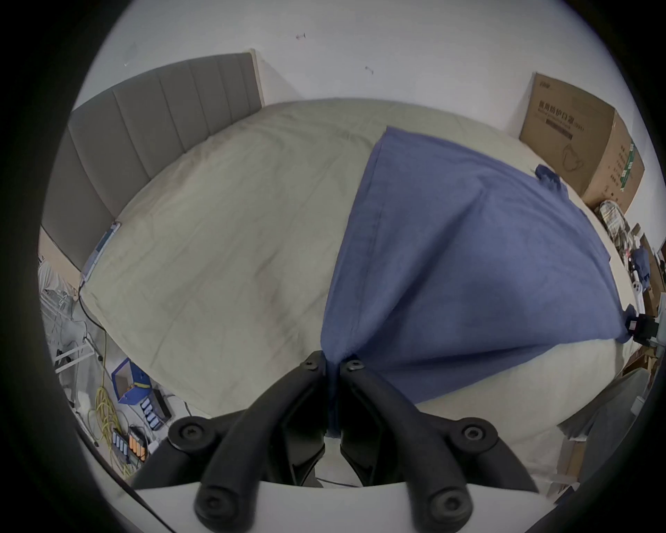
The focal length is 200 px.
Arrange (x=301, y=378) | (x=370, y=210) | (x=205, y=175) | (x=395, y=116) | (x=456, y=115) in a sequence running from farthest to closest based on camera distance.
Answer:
(x=456, y=115), (x=395, y=116), (x=205, y=175), (x=370, y=210), (x=301, y=378)

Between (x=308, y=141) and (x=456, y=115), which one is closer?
(x=308, y=141)

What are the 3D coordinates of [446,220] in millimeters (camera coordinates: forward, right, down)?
(188, 124, -52)

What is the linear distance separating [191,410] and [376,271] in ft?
0.605

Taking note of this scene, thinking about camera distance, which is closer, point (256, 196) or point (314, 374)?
point (314, 374)

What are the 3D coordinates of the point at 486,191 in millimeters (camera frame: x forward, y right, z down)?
(225, 232, -115)

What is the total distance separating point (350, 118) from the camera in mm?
447

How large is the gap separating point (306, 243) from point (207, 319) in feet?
0.357

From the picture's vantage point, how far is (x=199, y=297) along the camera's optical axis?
146 mm

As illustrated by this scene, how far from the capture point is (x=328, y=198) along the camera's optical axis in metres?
0.214

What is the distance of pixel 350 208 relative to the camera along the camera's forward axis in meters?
0.203

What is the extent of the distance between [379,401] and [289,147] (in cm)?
38.9

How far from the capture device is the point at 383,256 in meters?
0.164

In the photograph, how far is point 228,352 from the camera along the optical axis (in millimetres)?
120

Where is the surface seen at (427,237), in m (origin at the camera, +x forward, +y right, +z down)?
(0.175, 0.091, -0.029)

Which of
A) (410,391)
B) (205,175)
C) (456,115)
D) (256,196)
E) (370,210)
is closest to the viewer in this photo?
(410,391)

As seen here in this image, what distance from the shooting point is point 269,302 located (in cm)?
14.2

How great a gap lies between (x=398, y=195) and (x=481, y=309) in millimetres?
155

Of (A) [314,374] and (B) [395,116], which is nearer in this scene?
(A) [314,374]

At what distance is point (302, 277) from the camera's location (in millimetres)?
154

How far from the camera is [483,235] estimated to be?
0.589 ft

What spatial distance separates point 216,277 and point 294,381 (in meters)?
0.129

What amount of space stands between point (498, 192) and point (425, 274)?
233 millimetres
